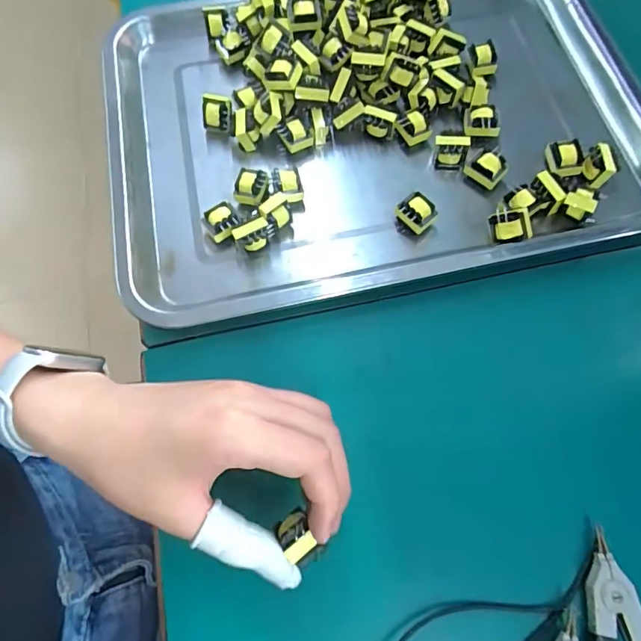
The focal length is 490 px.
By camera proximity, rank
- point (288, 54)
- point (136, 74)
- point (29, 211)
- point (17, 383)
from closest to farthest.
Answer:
1. point (17, 383)
2. point (288, 54)
3. point (136, 74)
4. point (29, 211)

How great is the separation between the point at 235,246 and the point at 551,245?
21.2 centimetres

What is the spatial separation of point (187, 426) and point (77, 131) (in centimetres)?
184.2

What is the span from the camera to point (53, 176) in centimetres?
182.8

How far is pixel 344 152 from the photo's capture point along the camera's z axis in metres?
0.375

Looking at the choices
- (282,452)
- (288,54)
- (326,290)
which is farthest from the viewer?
(288,54)

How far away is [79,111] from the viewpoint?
1.677m

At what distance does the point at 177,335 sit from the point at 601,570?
27.9 centimetres

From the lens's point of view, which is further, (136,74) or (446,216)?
(136,74)

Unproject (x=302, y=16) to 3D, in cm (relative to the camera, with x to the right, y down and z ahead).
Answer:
(-1.3, -22.7, 36.1)

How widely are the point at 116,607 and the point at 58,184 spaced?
1.859m

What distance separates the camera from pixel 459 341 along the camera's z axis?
329 millimetres

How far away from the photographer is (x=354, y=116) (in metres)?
0.361

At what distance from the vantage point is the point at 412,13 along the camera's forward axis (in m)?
0.393

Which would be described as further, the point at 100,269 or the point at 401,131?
the point at 100,269

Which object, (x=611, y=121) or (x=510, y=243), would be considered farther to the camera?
(x=611, y=121)

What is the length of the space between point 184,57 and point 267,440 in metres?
0.347

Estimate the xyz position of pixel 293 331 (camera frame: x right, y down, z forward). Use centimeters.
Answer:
(-1.8, 0.7, 32.4)

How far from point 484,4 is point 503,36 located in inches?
1.49

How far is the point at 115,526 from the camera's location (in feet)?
1.221

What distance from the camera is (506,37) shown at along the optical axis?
405 millimetres

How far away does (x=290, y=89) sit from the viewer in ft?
1.160

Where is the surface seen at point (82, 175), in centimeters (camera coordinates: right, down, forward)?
(-88.5, -53.7, 180.4)
